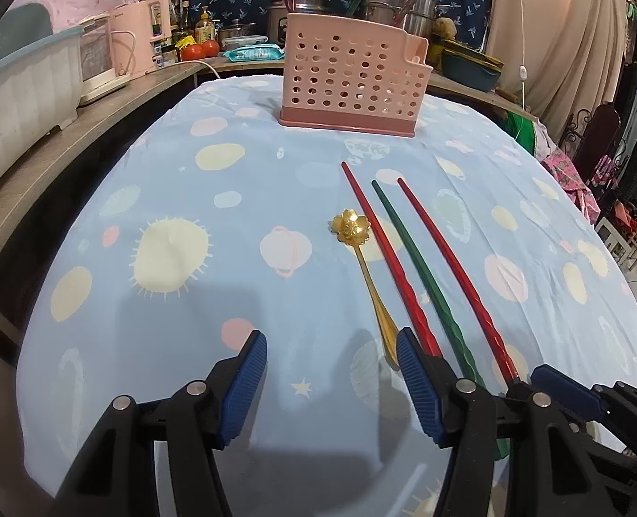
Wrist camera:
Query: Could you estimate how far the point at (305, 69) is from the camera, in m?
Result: It's about 0.262 meters away.
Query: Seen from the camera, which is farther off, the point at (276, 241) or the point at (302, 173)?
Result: My answer is the point at (302, 173).
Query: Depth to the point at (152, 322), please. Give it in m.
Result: It's roughly 0.139 meters from the lens.
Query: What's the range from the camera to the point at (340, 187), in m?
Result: I'd say 0.234 meters.
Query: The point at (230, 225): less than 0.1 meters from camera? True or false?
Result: false
